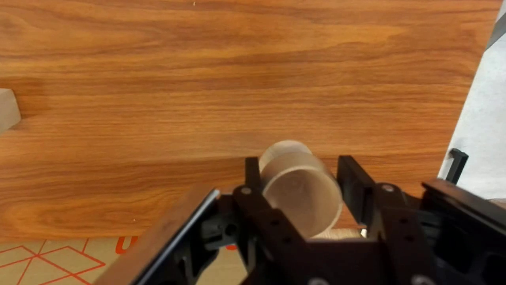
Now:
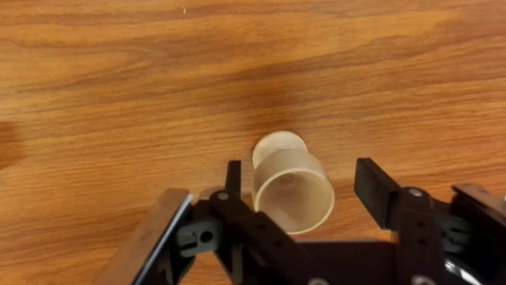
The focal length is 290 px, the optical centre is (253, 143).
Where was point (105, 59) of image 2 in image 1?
[126, 36]
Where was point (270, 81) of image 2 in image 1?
[257, 68]
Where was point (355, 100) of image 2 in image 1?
[323, 90]
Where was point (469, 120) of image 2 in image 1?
[410, 115]
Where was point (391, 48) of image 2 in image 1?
[354, 51]
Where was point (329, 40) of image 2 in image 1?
[306, 40]
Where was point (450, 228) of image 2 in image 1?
on the gripper
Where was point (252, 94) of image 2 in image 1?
[242, 77]
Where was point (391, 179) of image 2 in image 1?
on the gripper
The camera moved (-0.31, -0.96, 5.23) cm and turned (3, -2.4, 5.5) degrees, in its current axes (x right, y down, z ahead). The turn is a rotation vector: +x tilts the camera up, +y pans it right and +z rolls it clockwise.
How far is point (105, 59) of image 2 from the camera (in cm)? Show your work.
Same point in image 1: (126, 36)
Lens distortion: small
Without the rotation = (126, 36) rotated by (-3, 2.4, -5.5) degrees = (134, 66)
Parallax in x = 134 - 105 = 29 px
Pixels from centre = 134 - 253 = -119 px
Depth = (focal length · move right - pixels from centre · move ahead) / parallax = (290 · (-0.31) - (-119) · 5.23) / 29 = (-89.9 - (-622.37)) / 29 = 532.47 / 29 = 18.4 cm
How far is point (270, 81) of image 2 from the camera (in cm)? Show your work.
Same point in image 1: (257, 68)
Lens distortion: small
Without the rotation = (257, 68) rotated by (-3, 2.4, -5.5) degrees = (263, 83)
Parallax in x = 263 - 270 = -7 px, too small to triangulate
Depth by eye ≈ 19.6 cm
